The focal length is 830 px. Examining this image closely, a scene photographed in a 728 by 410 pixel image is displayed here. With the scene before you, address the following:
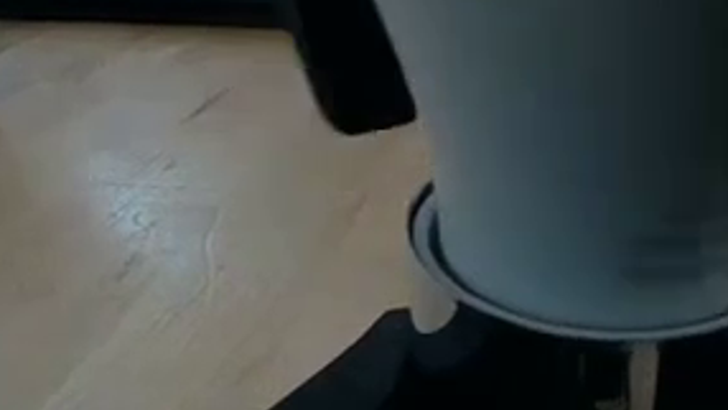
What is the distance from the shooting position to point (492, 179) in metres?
0.067

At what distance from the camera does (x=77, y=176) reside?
28.8 cm

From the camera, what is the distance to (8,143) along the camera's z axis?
316mm

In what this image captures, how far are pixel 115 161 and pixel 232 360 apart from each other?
0.410 feet

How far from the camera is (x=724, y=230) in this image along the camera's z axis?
62 mm

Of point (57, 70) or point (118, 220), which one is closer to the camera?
point (118, 220)

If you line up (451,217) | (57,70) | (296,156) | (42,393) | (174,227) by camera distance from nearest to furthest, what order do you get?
(451,217) → (42,393) → (174,227) → (296,156) → (57,70)

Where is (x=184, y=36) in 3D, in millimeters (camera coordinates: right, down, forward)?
(-86, -83, 426)

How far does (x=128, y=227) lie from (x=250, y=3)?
21.0cm

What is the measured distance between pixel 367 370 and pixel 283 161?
20.4cm

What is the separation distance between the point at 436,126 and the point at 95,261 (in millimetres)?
188

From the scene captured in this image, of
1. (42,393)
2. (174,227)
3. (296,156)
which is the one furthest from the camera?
(296,156)

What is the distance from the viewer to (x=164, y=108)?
1.111 ft

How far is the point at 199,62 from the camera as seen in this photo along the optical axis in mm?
386

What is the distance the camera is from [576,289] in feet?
0.228

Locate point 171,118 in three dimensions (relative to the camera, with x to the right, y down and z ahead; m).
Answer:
(-0.070, -0.033, 0.327)

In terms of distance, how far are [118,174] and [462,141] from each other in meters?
0.236

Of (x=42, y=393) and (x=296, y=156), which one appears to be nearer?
(x=42, y=393)

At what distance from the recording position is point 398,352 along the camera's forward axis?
3.62 inches

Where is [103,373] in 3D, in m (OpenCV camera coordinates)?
(-0.057, 0.037, 0.195)

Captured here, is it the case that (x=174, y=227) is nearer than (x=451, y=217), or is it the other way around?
(x=451, y=217)

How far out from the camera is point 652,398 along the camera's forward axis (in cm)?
7.7
